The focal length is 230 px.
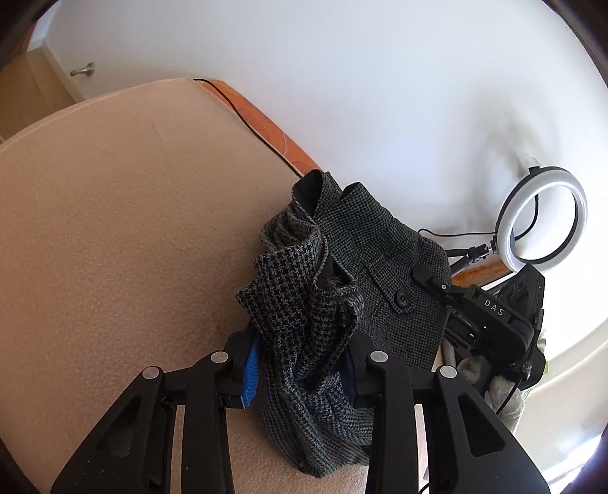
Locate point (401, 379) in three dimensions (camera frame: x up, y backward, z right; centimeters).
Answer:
(-4.1, -6.3, 3.3)

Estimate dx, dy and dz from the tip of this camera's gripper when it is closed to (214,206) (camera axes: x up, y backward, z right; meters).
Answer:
(0.072, -0.050, -0.070)

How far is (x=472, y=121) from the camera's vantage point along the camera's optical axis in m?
0.27

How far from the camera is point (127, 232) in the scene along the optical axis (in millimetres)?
116

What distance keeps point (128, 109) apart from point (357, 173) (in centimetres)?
36.3

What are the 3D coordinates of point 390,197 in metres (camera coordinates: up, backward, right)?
(0.103, -0.402, 0.166)

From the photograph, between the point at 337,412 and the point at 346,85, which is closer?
the point at 337,412

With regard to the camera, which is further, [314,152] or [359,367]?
[314,152]

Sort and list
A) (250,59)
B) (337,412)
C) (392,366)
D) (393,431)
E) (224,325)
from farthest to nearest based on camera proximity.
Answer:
(250,59) → (224,325) → (337,412) → (392,366) → (393,431)

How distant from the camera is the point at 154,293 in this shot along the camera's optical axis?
0.378 feet

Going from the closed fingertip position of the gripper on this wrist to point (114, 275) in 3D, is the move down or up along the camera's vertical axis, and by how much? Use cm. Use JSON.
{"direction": "up", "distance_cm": 2.2}

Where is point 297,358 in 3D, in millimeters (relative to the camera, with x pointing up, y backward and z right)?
(-48, -99, -1)

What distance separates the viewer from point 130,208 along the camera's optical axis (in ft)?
0.41

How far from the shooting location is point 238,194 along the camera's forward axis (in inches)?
8.21

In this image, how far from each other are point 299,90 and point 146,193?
0.31 metres

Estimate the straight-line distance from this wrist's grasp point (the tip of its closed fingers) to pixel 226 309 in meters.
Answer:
0.05

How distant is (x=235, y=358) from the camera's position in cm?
7.8

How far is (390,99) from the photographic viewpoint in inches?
11.63

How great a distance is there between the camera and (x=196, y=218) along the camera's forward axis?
0.16m

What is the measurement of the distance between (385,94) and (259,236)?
1.005 feet

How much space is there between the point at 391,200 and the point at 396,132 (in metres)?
0.13

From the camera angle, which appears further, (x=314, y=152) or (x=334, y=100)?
(x=314, y=152)

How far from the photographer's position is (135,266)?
0.11 m

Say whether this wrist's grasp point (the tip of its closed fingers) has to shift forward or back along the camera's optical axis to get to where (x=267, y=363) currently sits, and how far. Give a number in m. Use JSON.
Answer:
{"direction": "back", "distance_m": 0.028}

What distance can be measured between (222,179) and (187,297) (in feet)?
0.39

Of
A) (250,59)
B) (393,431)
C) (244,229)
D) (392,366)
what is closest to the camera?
(393,431)

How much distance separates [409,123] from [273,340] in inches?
14.95
